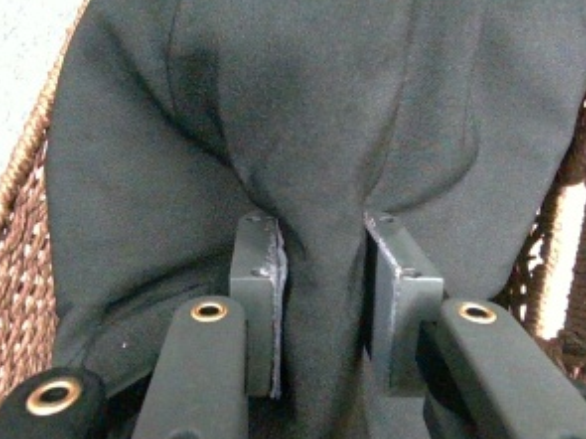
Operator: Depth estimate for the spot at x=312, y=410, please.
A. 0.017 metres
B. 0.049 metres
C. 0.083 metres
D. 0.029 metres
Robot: C. 0.083 metres
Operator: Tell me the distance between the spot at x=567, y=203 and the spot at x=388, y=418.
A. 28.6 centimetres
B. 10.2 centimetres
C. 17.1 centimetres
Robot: C. 17.1 centimetres
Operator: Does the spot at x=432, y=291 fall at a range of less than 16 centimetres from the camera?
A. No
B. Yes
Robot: B. Yes
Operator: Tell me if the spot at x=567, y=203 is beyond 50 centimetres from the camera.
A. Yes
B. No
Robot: B. No
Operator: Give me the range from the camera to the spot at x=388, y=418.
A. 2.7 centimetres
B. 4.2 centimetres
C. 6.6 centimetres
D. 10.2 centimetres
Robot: D. 10.2 centimetres
